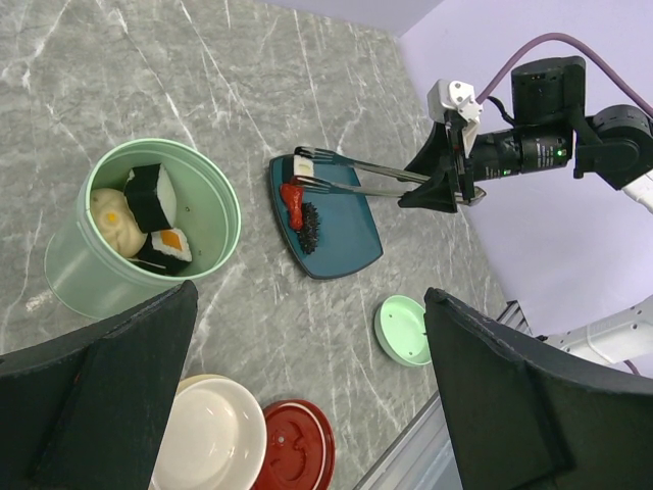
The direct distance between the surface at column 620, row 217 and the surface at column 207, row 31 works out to 32.6 inches.
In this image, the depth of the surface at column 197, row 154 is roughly 11.8 inches.
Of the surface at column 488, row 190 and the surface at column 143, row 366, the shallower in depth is the surface at column 143, row 366.
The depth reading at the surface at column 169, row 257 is 13.2 inches.
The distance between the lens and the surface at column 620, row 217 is 31.1 inches.
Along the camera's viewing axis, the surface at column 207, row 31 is 21.7 inches out.
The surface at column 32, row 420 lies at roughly 2.7 inches from the camera.
